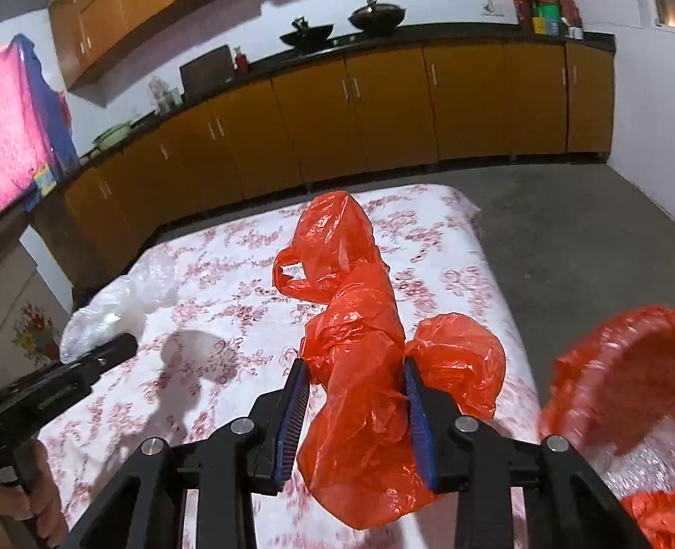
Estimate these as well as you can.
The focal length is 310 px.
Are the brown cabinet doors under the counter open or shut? The cabinet doors are shut.
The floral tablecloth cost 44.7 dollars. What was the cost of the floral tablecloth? 44.7 dollars
Compare point (x=538, y=348) with point (x=234, y=306): which one is closer to the camera? Reply in plain English. Point (x=234, y=306) is closer.
Depth-wise, which is further back, point (x=169, y=188) or the grey floor near (x=581, y=243)? Reply in plain English. Point (x=169, y=188) is the more distant one.
Quick one: depth of the crumpled orange plastic bag near (x=356, y=314) in mm? Reply in plain English. Looks like 120 mm.
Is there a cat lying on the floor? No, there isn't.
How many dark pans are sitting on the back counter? Two pans
